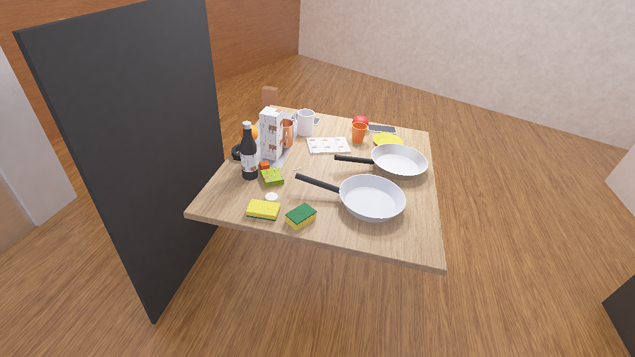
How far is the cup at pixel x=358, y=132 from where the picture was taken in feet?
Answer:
4.7 feet
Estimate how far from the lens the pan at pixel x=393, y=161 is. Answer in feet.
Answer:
4.6 feet
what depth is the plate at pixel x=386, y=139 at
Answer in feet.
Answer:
5.0 feet
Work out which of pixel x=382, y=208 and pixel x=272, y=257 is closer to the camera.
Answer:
pixel x=382, y=208
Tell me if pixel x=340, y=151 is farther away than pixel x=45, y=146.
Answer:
no
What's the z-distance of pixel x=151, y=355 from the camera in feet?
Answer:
4.9 feet
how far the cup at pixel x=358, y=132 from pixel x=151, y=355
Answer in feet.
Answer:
4.8 feet
